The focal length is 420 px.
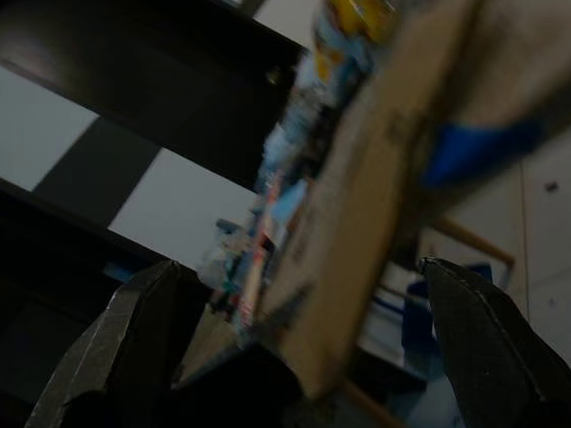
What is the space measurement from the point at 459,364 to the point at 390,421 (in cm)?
84.7

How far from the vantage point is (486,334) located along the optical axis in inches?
3.21

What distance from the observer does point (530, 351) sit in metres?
0.074

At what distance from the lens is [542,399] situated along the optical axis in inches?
2.62

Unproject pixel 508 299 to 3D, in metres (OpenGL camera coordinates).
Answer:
(0.045, -0.017, -0.085)

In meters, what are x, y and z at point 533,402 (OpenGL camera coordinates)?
(0.040, -0.030, -0.068)

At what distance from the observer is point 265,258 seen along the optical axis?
0.384 meters

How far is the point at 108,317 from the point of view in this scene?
7.7 cm

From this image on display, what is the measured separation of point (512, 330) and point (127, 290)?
76mm

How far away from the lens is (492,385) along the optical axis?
0.259 ft

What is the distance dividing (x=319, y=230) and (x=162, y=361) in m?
0.208

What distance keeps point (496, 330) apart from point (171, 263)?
72 millimetres

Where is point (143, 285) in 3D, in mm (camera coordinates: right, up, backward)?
(-30, -15, -87)

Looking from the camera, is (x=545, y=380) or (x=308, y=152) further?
(x=308, y=152)

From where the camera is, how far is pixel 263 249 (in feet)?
1.301

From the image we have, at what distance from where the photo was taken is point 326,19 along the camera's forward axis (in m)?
0.393

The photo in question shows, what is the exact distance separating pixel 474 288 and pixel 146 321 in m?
0.068

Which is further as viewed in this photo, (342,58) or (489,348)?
(342,58)

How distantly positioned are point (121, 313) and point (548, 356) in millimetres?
77

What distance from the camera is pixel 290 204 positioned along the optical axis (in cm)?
40.2
